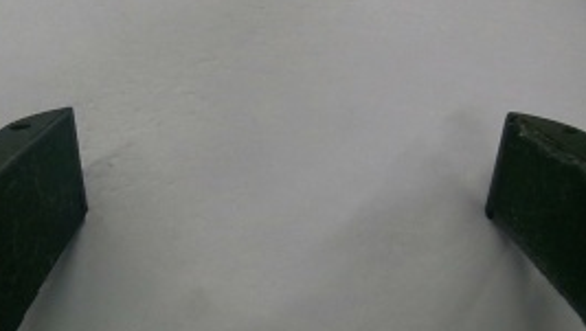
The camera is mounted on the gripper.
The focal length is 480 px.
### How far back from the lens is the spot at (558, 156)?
76 mm

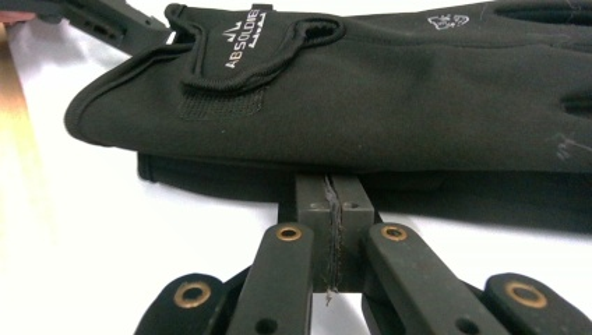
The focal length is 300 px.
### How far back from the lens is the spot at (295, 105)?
100 mm

